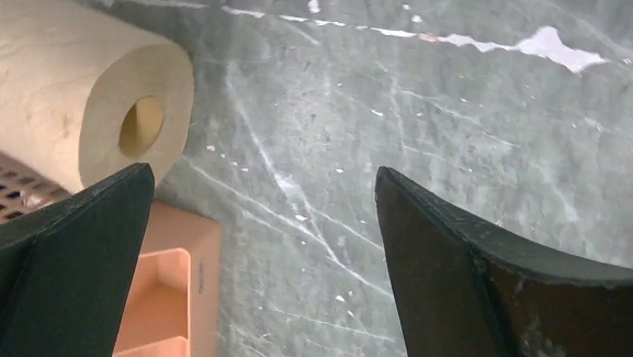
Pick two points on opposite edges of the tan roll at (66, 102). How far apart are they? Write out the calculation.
Actual size ≈ 10.3 cm
Edge pixels: (38, 172), (103, 13)
Size in the image = √((103 - 38)² + (172 - 13)²) = 172 px
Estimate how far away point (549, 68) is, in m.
0.218
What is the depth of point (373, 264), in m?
0.292
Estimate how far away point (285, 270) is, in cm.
32.4
